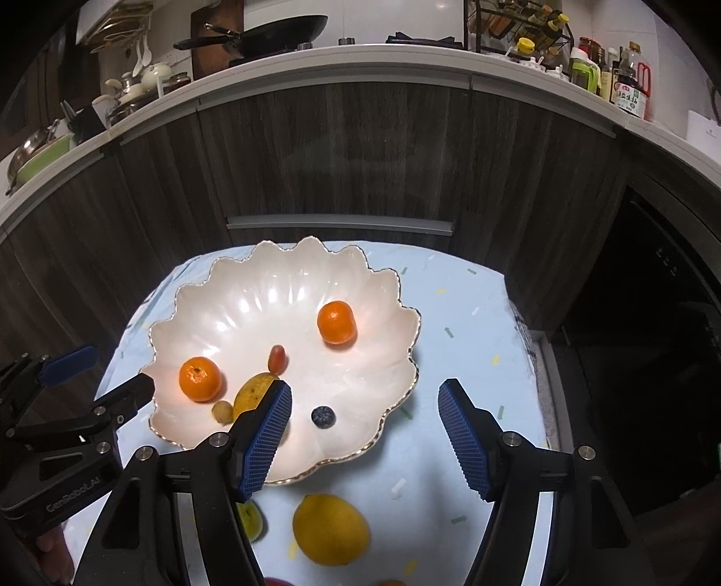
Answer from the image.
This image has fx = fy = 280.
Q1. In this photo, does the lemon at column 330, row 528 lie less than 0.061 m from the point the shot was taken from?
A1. no

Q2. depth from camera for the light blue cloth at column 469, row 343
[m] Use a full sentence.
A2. Looking through the camera, the light blue cloth at column 469, row 343 is about 0.302 m away.

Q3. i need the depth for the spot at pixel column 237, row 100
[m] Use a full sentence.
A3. The scene depth at the spot at pixel column 237, row 100 is 0.421 m.

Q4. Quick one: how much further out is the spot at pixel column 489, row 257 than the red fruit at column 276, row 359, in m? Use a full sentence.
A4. Compared with the red fruit at column 276, row 359, the spot at pixel column 489, row 257 is farther from the lens by 0.370 m.

